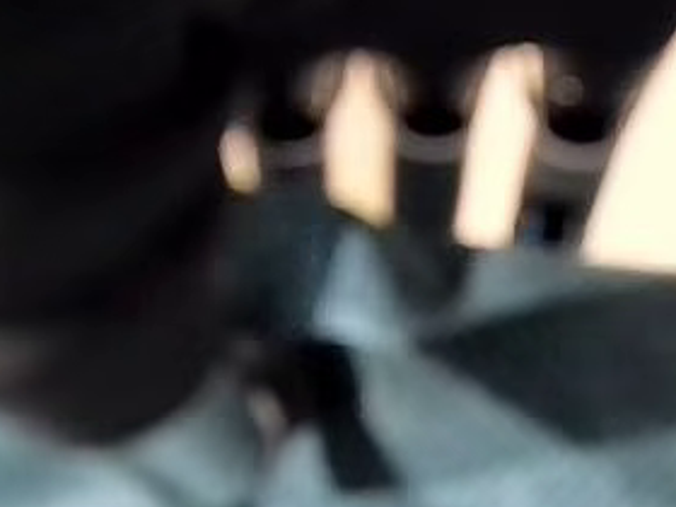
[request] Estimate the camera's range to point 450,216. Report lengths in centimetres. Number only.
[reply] 11.4
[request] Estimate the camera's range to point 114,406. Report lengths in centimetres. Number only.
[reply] 7.8
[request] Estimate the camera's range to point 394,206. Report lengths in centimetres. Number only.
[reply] 11.6
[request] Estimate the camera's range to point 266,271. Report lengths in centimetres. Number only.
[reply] 11.2
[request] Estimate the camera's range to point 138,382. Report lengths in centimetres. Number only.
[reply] 7.8
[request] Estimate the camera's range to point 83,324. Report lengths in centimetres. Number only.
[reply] 7.0
